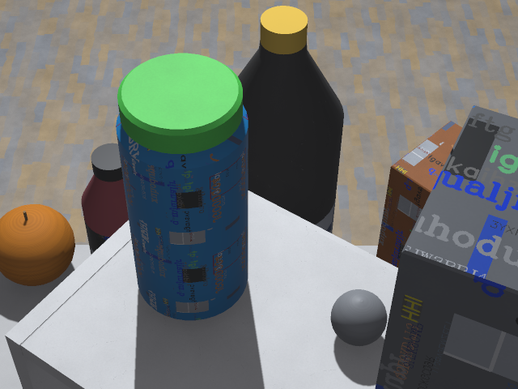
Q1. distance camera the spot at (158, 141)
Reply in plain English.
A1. The range from the camera to the spot at (158, 141) is 0.401 m.

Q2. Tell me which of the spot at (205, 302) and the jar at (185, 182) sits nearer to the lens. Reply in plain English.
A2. In the depth comparison of the spot at (205, 302) and the jar at (185, 182), the closer one is the jar at (185, 182).

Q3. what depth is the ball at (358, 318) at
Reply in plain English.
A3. The distance from the camera to the ball at (358, 318) is 0.469 m.

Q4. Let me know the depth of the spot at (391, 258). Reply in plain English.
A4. The camera sees the spot at (391, 258) at a depth of 0.724 m.

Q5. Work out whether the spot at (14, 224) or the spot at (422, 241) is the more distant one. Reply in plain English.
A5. In this photo, of the spot at (14, 224) and the spot at (422, 241), the more distant one is the spot at (14, 224).

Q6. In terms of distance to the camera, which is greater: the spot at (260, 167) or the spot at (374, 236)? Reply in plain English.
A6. Between the spot at (260, 167) and the spot at (374, 236), the greater distance from the camera belongs to the spot at (374, 236).

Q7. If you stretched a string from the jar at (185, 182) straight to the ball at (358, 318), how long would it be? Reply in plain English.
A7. A straight line from the jar at (185, 182) to the ball at (358, 318) would be 0.122 m long.

